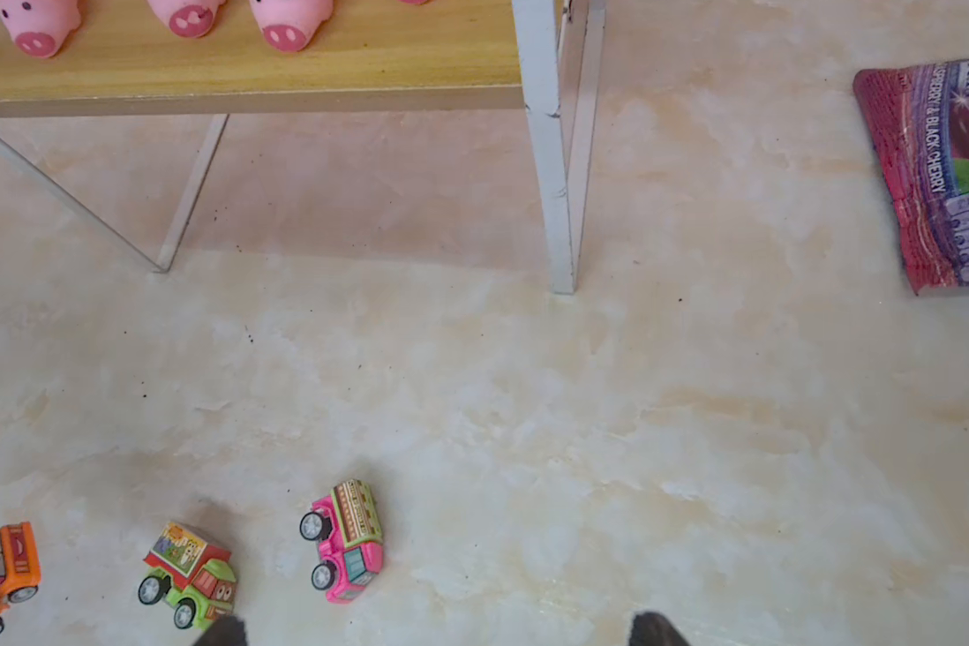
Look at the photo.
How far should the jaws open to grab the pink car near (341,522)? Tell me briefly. About 3.2 centimetres across.
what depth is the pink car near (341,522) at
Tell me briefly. Looks like 29.5 centimetres.
